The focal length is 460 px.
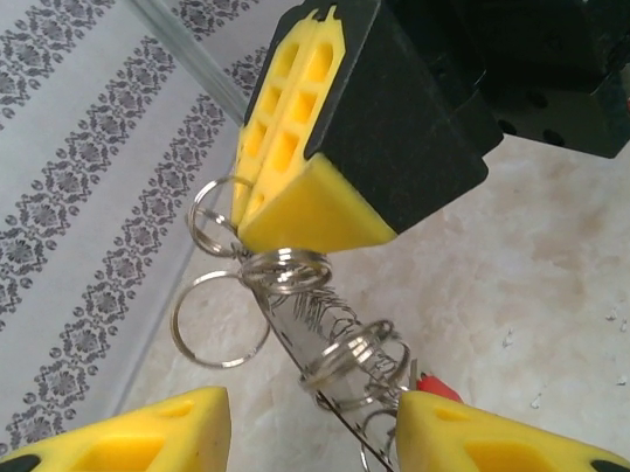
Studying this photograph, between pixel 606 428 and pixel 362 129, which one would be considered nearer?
pixel 362 129

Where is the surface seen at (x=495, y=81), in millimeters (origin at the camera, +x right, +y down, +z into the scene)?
(48, -41, 123)

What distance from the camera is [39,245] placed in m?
0.59

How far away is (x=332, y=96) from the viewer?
4.05 inches

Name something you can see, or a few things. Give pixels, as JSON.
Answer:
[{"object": "keyring", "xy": [336, 352]}, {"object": "red tag", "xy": [437, 389]}]

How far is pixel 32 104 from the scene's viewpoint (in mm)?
621

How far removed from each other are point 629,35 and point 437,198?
0.05 metres

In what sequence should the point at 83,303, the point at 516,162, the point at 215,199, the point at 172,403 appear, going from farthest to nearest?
the point at 215,199 → the point at 83,303 → the point at 516,162 → the point at 172,403

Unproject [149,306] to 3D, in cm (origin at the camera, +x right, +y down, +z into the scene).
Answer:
(-25.4, 10.8, 69.8)

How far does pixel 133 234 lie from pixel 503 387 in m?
0.57

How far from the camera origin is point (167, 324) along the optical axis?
65.6cm

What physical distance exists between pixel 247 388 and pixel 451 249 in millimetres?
257

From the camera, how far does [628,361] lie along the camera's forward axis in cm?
30.0

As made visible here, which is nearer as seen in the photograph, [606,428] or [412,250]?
[606,428]

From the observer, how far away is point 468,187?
0.13 m

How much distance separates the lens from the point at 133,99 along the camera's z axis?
2.457 feet

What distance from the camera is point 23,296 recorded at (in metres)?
0.57

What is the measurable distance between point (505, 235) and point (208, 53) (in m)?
0.66
